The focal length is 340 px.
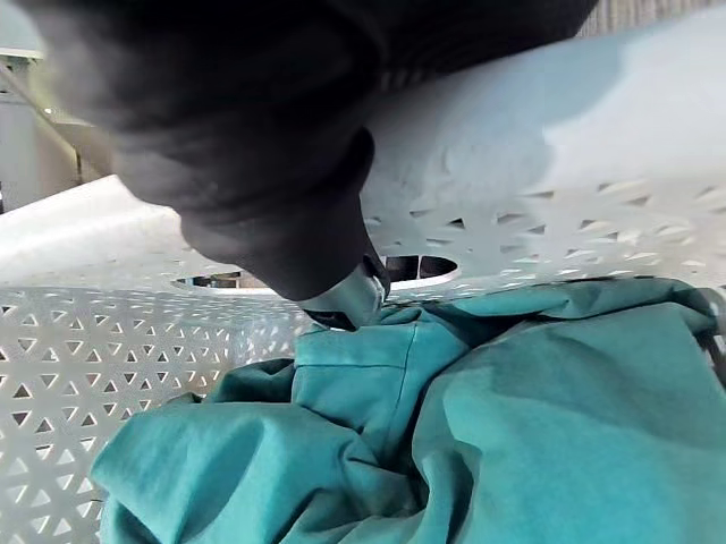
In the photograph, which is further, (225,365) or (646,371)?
(225,365)

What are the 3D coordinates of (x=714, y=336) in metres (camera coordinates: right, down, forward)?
(0.115, 0.017, 0.107)

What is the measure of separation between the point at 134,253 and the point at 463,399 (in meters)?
0.103

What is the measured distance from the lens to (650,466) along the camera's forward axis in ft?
0.272

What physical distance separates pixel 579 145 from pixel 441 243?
0.037 metres

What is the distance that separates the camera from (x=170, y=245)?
85 mm

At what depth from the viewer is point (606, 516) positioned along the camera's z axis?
7.9 centimetres

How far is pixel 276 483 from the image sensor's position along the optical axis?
0.339ft

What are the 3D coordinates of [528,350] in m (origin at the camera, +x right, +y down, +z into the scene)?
(0.057, 0.022, 0.112)

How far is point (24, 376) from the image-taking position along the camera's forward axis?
146mm

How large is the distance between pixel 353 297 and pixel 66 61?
0.184ft

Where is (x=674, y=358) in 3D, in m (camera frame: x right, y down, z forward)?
(0.092, 0.021, 0.097)

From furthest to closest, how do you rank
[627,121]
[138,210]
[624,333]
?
[624,333]
[138,210]
[627,121]

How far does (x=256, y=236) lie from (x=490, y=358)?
96 millimetres

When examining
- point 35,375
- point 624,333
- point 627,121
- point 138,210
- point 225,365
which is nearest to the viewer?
point 627,121

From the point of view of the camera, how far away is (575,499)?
0.081 metres

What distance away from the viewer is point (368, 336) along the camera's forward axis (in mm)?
145

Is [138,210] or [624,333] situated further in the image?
[624,333]

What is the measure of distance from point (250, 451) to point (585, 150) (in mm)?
120

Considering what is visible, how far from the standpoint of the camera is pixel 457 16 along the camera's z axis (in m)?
0.047

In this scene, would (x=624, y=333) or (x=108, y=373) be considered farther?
(x=108, y=373)

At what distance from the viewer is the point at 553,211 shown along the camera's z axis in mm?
65

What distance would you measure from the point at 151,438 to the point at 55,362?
76 mm
